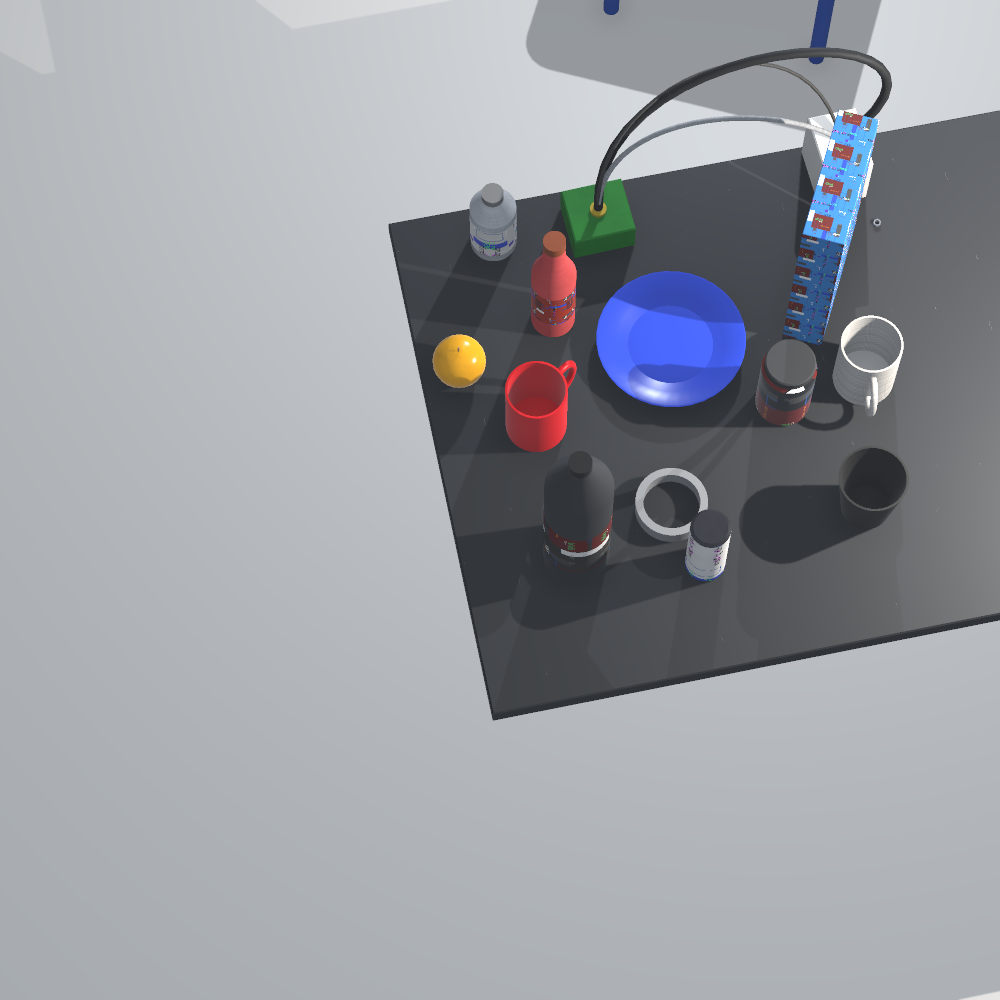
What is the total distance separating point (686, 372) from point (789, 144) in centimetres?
130.7

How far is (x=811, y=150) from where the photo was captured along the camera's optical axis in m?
3.987

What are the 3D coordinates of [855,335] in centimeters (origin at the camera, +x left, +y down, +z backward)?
(-47.7, -22.1, -388.6)

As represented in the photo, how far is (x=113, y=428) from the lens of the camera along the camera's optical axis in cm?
493.5

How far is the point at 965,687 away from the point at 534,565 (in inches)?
46.79

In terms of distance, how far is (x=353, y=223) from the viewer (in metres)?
5.075

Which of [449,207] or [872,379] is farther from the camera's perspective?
[449,207]

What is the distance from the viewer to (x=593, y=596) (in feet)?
12.517

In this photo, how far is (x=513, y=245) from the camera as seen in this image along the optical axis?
13.084 ft

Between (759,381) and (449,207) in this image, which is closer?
(759,381)

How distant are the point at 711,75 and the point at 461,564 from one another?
71.8 centimetres

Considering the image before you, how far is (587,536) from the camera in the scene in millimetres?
3668

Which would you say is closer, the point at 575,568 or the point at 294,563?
the point at 575,568

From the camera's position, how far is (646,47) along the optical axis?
520.1 centimetres

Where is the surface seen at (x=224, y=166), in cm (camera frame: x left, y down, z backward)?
(48.7, -58.9, -511.9)

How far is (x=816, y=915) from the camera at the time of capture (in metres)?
4.614

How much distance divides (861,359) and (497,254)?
51.8 cm
